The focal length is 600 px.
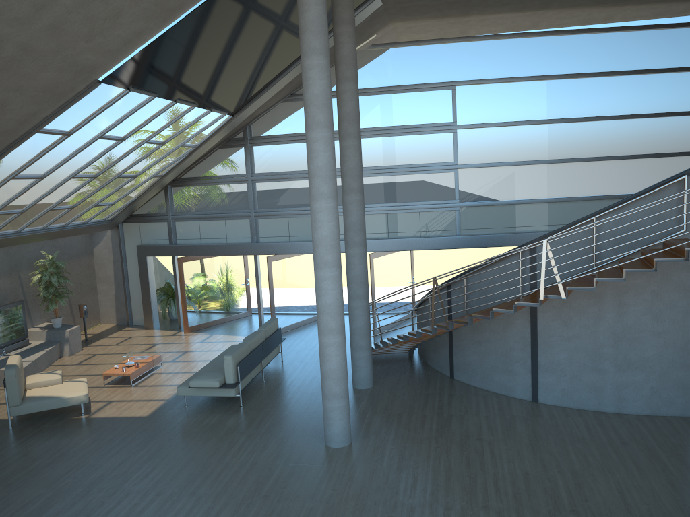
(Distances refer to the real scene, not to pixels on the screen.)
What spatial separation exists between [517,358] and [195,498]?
5.38 metres

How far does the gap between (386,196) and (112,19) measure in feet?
26.5

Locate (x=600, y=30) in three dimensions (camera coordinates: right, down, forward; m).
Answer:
(5.65, -5.04, 13.20)

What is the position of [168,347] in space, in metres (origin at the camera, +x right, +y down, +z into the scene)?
(-4.20, 2.10, 14.19)

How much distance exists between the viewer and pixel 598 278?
304 inches

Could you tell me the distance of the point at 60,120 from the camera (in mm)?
8647

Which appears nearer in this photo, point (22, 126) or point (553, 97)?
point (22, 126)

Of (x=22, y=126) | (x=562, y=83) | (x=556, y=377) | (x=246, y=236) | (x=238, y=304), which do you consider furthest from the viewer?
(x=238, y=304)

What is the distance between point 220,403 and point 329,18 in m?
7.14

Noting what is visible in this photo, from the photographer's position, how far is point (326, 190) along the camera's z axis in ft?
25.9

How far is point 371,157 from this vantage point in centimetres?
1402

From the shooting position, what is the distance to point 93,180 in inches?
469

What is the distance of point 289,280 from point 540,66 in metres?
7.73

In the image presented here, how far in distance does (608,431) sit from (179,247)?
1090 cm

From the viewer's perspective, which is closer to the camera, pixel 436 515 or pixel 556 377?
pixel 436 515

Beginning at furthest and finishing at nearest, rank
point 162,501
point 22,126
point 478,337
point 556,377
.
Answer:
point 478,337
point 556,377
point 22,126
point 162,501

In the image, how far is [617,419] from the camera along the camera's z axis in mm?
8776

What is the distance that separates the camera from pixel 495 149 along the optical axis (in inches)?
538

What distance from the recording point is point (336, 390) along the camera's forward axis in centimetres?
825

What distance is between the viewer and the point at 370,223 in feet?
46.7

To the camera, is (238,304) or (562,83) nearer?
(562,83)

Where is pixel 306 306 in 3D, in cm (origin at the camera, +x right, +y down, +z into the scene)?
(-100, 126, 1566)

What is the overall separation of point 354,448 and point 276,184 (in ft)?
26.0
